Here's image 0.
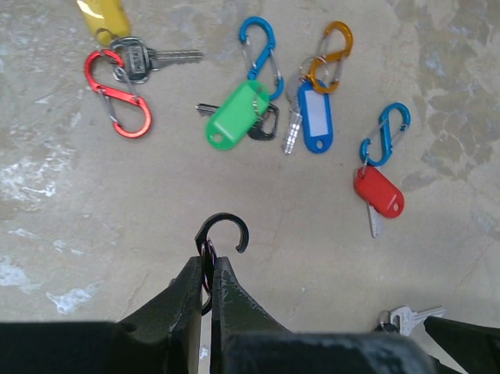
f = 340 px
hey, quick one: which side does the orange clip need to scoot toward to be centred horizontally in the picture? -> left
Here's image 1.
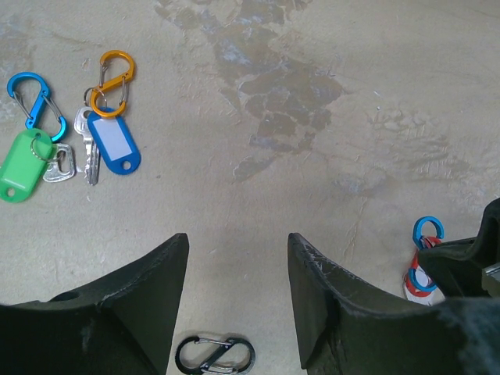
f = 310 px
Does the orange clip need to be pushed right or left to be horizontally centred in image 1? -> right
